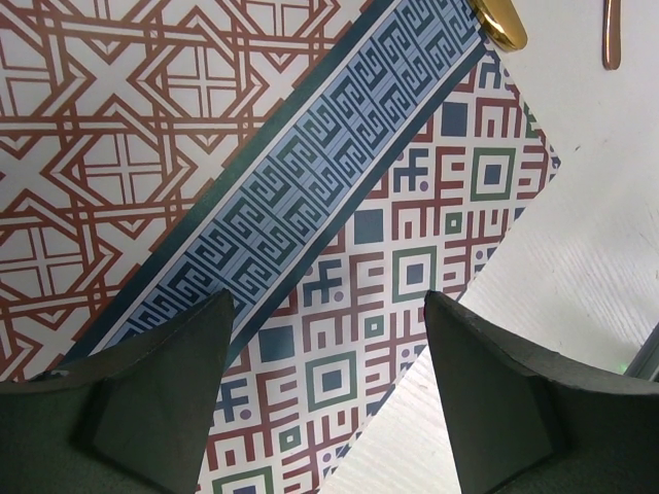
Pick the farther one: the spot at column 214, row 349 or the spot at column 369, row 336.
(A) the spot at column 214, row 349
(B) the spot at column 369, row 336
Answer:
(B)
Please tell me the depth of the spot at column 371, row 284 as seen from the camera.
(A) 7.1 inches
(B) 3.8 inches
Answer:
(A)
Estimate the distance that separates the spot at column 369, row 336 and the spot at column 214, row 349.
(A) 2.1 inches
(B) 1.4 inches
(C) 3.1 inches
(D) 1.0 inches
Answer:
(C)
Work out how far the spot at column 524, row 243 is from the camera's viewpoint.
(A) 30.9 inches
(B) 16.3 inches
(C) 8.6 inches
Answer:
(C)
Does the gap between the lens and the spot at column 367, row 463 exceed 11 inches?
(A) No
(B) Yes
Answer:
(A)
I'd like the distance from the camera to the spot at column 467, row 109.
(A) 7.1 inches
(B) 3.4 inches
Answer:
(A)
What's the depth to the spot at column 513, row 134?
(A) 7.6 inches
(B) 11.5 inches
(C) 26.6 inches
(D) 17.5 inches
Answer:
(A)
Estimate the true distance between the spot at column 513, row 134 and the spot at column 367, row 463.
(A) 7.0 inches
(B) 12.7 inches
Answer:
(A)
